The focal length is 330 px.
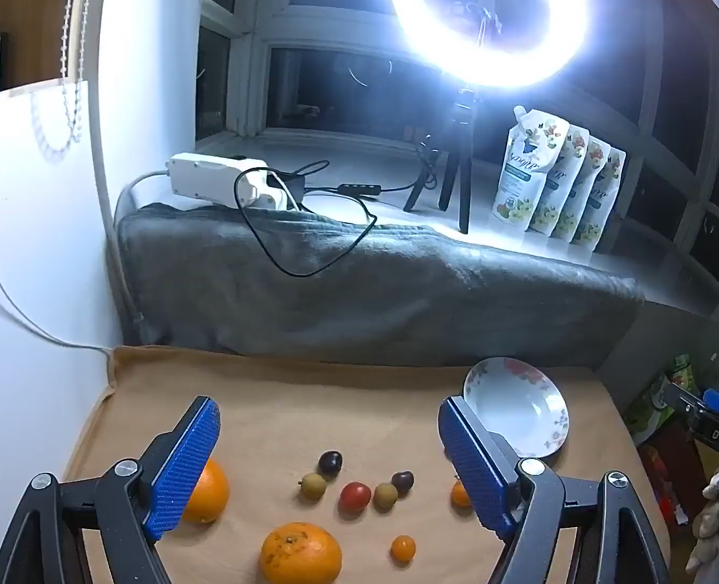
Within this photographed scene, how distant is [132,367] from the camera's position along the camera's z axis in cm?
36.7

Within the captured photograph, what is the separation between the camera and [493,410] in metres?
0.429

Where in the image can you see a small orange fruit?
(459, 494)

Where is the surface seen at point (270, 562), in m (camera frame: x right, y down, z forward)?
(-0.070, 0.228, 0.201)

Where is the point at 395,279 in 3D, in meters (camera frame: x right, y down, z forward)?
(0.042, -0.015, 0.383)

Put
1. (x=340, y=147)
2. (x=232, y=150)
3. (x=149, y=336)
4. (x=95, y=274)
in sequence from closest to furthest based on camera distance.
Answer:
(x=95, y=274)
(x=149, y=336)
(x=232, y=150)
(x=340, y=147)

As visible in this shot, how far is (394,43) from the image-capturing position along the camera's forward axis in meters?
0.841

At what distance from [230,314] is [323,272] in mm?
137

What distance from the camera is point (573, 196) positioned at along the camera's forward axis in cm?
52.7

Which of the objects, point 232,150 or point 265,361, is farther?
point 232,150

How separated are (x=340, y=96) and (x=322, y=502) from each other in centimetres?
113.9

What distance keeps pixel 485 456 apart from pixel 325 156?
31.92 inches

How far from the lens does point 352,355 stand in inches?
16.61

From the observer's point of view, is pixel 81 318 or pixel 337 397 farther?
pixel 337 397

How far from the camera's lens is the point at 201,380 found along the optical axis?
0.392 meters

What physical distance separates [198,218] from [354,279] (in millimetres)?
201

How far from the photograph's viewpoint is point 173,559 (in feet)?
0.655

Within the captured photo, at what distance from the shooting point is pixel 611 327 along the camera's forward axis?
46.6 cm
